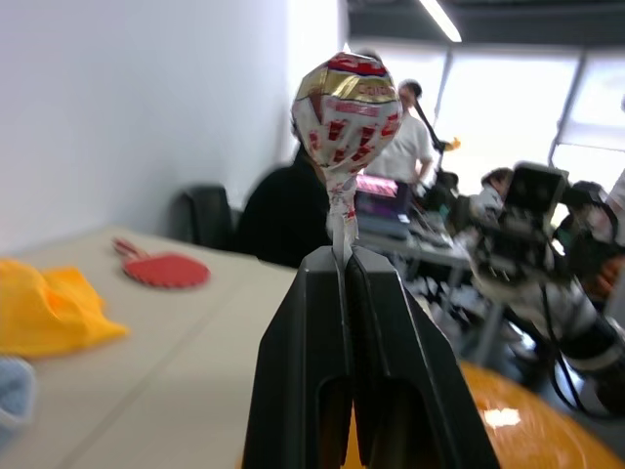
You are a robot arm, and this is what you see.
<question>which is nearer, the pinkish-brown swirled lollipop located at column 346, row 103 or point column 517, row 257</question>
<answer>The pinkish-brown swirled lollipop located at column 346, row 103.</answer>
<question>Distance of point column 17, row 432 from the lens?</question>
<answer>~31.2 cm.</answer>
<question>Judging by depth only, is point column 527, row 199 nearer to the viewer than point column 332, row 106? Return a boolean.</question>
<answer>False</answer>
<question>Depth to point column 323, row 163, please.</question>
<answer>~10.3 cm.</answer>
